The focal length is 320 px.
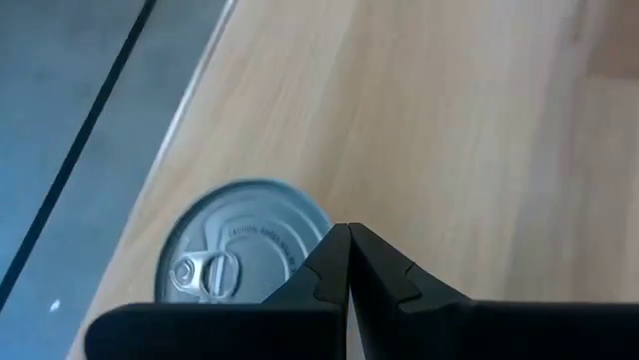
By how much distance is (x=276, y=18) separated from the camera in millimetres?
206

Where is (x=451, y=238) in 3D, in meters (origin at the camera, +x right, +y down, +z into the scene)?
(0.060, 0.026, 0.149)

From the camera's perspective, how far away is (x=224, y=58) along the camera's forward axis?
0.206 metres

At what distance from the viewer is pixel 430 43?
17.8 centimetres

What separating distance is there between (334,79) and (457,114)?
0.069 meters

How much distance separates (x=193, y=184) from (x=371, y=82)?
11.7cm

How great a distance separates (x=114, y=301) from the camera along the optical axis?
0.182m

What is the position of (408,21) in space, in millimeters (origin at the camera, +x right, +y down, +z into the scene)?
(50, -93, 185)

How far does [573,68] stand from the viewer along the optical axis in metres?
0.157

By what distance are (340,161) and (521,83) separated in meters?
0.099

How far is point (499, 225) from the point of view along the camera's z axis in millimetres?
146

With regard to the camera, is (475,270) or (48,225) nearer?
(475,270)

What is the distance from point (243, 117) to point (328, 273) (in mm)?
143

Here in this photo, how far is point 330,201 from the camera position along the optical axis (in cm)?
16.7

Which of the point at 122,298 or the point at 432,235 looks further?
the point at 122,298

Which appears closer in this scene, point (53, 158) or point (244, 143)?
point (244, 143)

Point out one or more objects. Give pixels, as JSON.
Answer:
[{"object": "silver-topped tin", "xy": [235, 262]}]

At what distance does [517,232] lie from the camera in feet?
0.471
